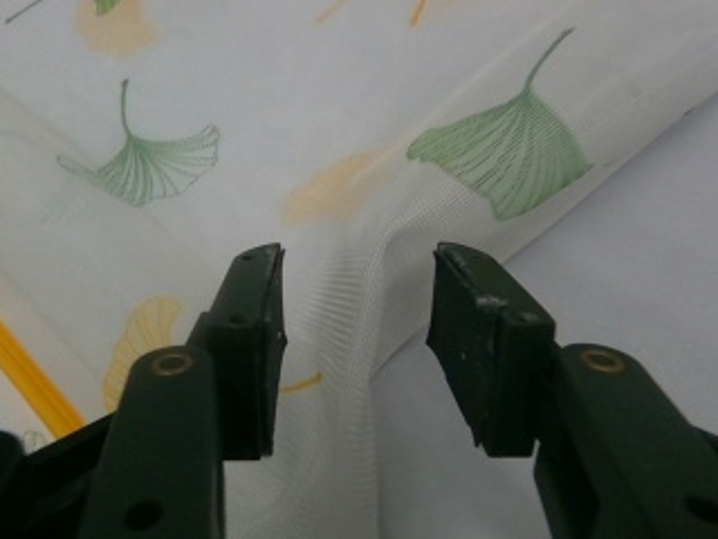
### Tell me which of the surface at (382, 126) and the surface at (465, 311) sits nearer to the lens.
the surface at (465, 311)

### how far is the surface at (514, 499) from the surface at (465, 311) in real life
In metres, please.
0.060 meters

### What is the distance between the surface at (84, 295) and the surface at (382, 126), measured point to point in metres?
0.111 meters

